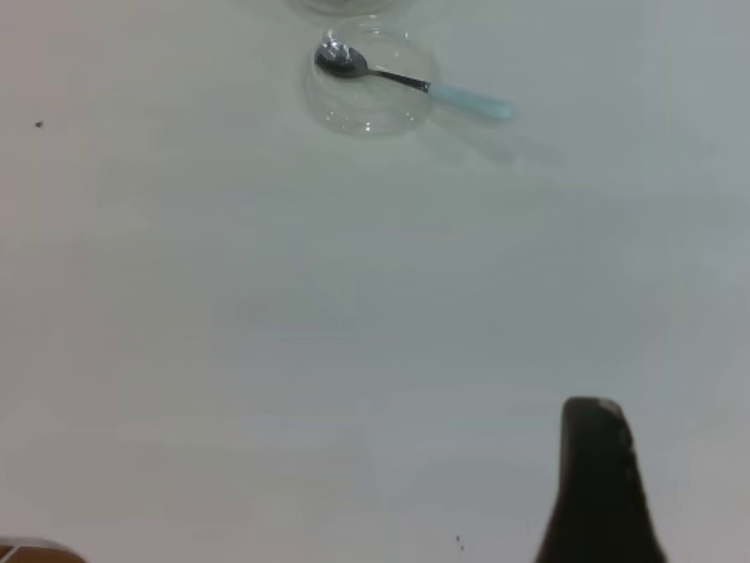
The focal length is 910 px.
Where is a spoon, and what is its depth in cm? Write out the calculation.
Position in the image: (336, 57)
Edges: (316, 51), (507, 121)
Size in pixels = sqrt((507 - 316)^2 + (121 - 51)^2) = 203 px
Physical size: about 13.0 cm
Distance from the camera = focal length * physical size / size in pixels = 910 * 13.0 / 203 = 58.3 cm
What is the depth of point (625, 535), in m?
0.091
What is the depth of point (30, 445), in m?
0.455
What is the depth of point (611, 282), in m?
0.511
